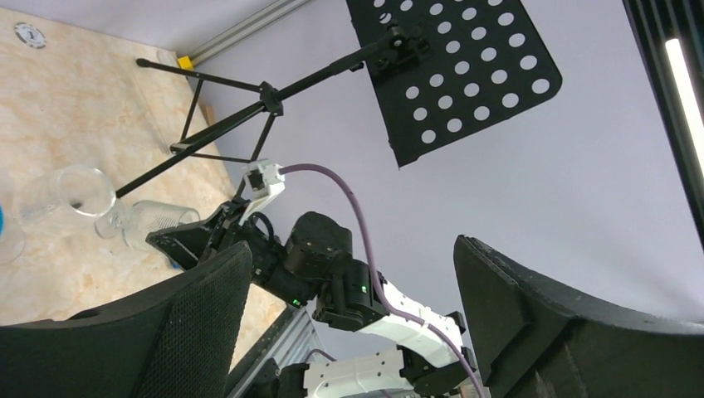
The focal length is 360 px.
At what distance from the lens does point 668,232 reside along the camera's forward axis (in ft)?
2.460

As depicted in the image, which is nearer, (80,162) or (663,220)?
(80,162)

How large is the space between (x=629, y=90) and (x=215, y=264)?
0.880 metres

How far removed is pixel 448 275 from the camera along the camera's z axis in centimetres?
88.5

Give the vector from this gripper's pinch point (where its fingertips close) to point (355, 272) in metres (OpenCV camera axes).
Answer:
(-0.002, 0.069, 0.283)

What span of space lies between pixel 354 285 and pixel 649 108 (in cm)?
71.8

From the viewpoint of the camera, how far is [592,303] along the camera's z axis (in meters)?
0.082

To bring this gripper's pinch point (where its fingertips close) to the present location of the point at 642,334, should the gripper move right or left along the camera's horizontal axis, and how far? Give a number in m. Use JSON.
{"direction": "right", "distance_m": 0.043}

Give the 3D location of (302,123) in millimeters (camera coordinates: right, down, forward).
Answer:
(-138, -188, 899)

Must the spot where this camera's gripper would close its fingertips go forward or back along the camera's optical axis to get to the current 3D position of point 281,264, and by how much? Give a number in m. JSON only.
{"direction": "forward", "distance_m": 0.266}

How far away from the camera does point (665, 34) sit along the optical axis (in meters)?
2.348

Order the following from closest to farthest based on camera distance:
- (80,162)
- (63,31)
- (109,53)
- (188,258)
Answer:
(188,258) < (80,162) < (63,31) < (109,53)

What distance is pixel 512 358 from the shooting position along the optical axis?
9.6 cm

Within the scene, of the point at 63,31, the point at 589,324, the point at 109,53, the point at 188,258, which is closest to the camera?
the point at 589,324

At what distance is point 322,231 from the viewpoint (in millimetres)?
391

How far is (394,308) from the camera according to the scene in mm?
461

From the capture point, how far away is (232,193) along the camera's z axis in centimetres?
90.5

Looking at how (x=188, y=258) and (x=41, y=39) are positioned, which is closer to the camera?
(x=188, y=258)

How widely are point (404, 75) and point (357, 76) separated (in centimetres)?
25.3

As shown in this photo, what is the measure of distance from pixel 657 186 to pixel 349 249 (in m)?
0.725

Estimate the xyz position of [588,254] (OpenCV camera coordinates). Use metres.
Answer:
(0.517, 0.125, 0.798)

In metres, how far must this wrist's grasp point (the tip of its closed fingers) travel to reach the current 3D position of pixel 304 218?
0.251

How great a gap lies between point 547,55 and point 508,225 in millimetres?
423

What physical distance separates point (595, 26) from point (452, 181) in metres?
0.418

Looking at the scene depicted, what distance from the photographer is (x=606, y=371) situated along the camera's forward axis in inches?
2.41

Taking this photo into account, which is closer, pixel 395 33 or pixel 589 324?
pixel 589 324

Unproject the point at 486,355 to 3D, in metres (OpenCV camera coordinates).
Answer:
(0.041, 0.050, 0.114)
